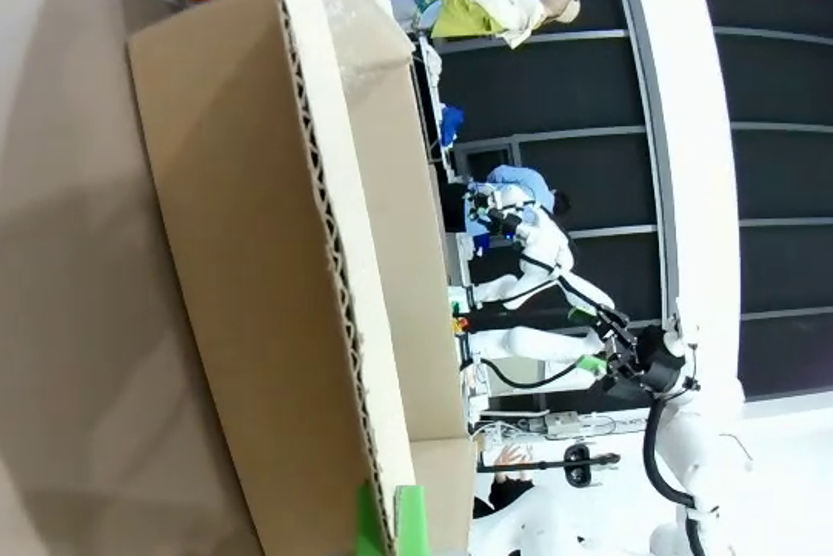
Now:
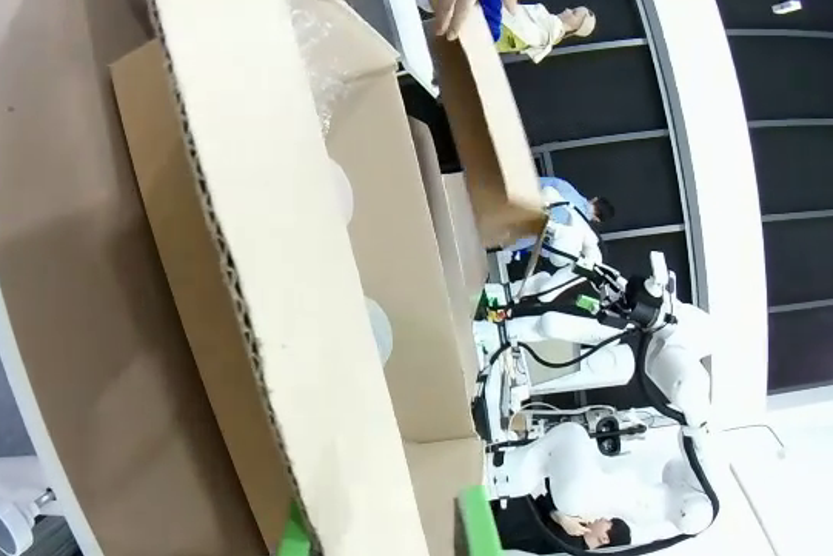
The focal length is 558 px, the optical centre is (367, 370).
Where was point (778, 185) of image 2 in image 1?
[760, 190]
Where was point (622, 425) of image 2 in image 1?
[593, 453]
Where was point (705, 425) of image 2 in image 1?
[716, 510]
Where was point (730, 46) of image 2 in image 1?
[717, 44]
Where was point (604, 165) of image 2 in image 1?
[576, 160]
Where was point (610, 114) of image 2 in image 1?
[586, 107]
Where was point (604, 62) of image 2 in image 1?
[582, 53]
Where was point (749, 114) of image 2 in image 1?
[732, 115]
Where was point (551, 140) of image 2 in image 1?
[522, 131]
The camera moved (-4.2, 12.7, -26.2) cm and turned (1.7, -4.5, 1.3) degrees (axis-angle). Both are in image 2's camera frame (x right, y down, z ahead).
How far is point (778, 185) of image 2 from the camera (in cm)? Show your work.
In image 1: (760, 190)
Lens distortion: too large to triangulate
Estimated depth ≈ 390.1 cm
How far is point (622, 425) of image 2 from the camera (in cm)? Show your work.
In image 1: (593, 453)
Lens distortion: too large to triangulate
Estimated depth ≈ 221.0 cm
